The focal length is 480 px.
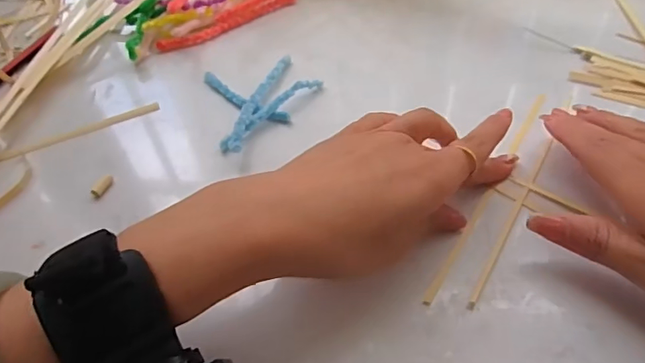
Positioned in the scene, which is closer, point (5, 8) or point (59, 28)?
point (59, 28)

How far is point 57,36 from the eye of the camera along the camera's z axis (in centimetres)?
39.4

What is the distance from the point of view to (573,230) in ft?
0.720

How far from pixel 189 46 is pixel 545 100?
26.9 centimetres

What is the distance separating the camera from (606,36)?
1.156ft

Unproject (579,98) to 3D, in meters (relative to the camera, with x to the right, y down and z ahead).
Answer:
(0.166, -0.054, 0.309)

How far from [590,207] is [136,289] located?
22.0 centimetres

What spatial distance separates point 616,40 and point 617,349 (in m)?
0.239

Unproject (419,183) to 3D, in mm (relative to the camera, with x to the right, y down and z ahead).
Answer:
(42, 1, 206)

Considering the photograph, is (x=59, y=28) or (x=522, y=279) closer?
(x=522, y=279)

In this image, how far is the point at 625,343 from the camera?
20.9 cm

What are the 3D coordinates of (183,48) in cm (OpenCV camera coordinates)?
(-11.2, -10.7, 38.6)

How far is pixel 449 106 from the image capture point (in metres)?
0.319

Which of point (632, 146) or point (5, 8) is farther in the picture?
point (5, 8)

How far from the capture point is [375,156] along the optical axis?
0.213 meters

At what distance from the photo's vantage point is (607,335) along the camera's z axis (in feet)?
0.698

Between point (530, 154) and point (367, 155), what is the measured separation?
0.406ft

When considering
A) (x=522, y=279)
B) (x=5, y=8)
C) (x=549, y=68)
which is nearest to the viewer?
(x=522, y=279)

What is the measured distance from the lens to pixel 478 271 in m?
0.238

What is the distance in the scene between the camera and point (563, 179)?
0.875 ft

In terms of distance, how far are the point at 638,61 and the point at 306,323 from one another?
28.7 centimetres

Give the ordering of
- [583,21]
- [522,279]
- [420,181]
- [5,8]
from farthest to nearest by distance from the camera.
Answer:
[5,8]
[583,21]
[522,279]
[420,181]
